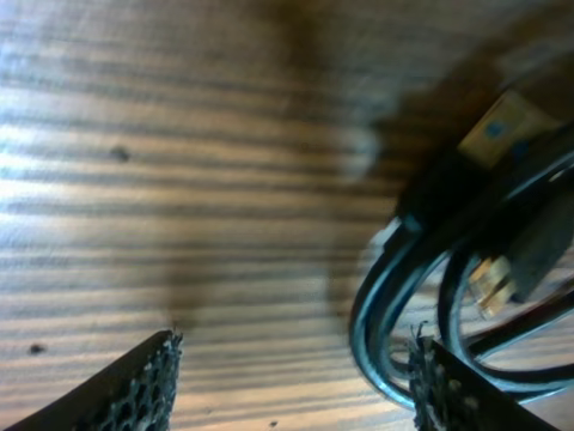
distance camera the surface at [356, 98]
(Unit: cm) 7.0
distance camera the surface at [203, 386]
(Unit: cm) 12.2
distance camera the surface at [471, 92]
(Unit: cm) 7.3
distance camera the surface at [371, 78]
(Unit: cm) 6.8
